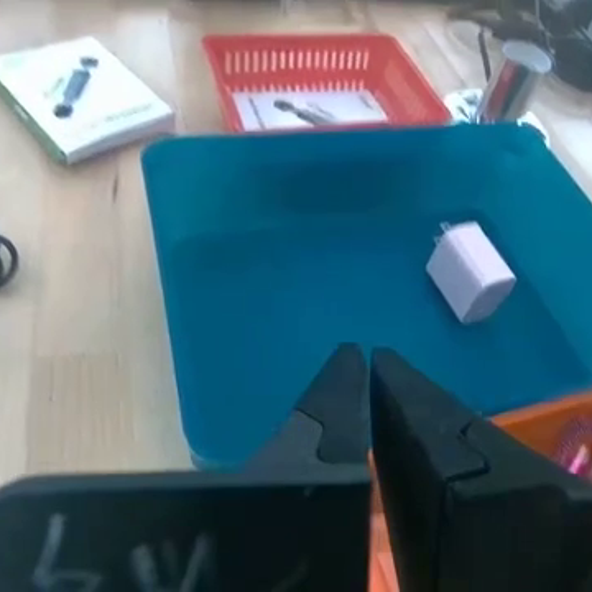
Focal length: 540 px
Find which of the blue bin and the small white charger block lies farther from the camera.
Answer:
the blue bin
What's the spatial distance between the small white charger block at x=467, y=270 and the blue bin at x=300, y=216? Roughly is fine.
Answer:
~5 inches
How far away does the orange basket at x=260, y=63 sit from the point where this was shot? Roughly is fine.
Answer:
~16 inches
